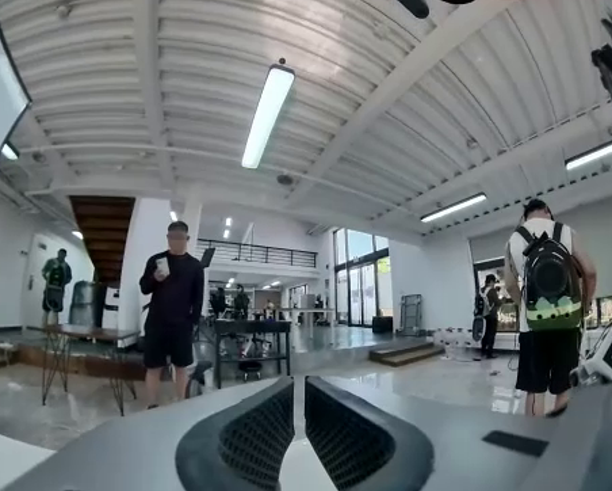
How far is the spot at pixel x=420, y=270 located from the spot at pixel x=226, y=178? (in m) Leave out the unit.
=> 5.12
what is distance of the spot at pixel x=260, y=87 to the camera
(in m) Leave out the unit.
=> 1.68
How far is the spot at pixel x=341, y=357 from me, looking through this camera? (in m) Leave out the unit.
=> 3.33
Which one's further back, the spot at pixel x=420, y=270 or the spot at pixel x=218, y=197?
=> spot at pixel x=420, y=270
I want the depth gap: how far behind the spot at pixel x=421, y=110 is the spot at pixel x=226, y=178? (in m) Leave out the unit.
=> 1.17
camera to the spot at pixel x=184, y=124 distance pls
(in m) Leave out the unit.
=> 1.95
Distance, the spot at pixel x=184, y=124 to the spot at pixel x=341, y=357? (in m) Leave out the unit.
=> 4.17
